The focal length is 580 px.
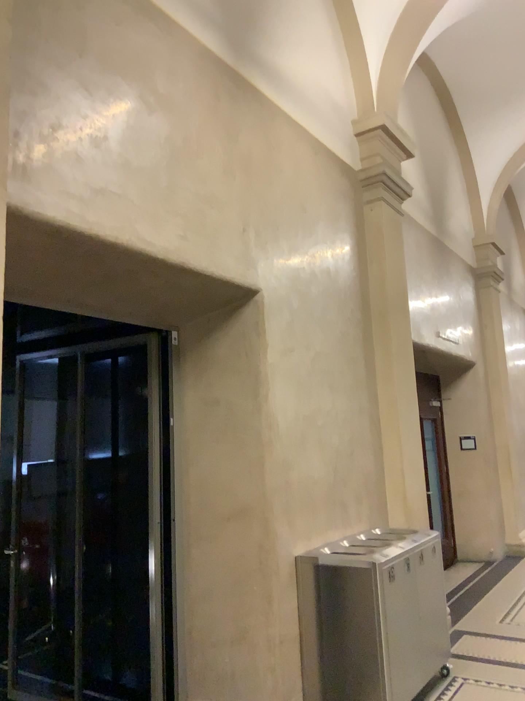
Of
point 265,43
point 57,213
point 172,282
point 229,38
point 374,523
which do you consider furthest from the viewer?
point 374,523

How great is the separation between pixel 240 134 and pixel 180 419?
6.43ft

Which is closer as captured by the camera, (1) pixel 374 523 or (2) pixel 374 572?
(2) pixel 374 572

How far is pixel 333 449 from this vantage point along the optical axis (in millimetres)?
4391

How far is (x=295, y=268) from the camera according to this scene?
14.1 ft

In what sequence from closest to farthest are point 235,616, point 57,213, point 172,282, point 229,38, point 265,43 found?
1. point 57,213
2. point 172,282
3. point 235,616
4. point 229,38
5. point 265,43

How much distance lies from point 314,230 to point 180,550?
2.59 m

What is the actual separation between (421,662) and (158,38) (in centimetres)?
445

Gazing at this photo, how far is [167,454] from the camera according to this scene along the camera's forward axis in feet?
12.6

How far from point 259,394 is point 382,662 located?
174 centimetres

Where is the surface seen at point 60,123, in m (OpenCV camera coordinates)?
(-0.91, -0.99, 2.62)

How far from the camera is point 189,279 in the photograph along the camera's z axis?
336cm

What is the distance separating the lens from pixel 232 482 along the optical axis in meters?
3.72

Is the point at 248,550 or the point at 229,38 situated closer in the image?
the point at 248,550

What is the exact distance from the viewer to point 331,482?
169 inches

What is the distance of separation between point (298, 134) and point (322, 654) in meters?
3.79

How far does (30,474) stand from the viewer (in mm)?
4512

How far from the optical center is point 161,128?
127 inches

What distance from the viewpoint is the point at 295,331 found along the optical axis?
4.19 meters

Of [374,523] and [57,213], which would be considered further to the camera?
[374,523]

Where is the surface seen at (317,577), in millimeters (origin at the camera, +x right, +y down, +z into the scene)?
(368, 1544, 3824)

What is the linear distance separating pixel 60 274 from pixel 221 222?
1.11 metres

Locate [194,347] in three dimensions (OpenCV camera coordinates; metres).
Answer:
(-0.45, 0.03, 3.93)
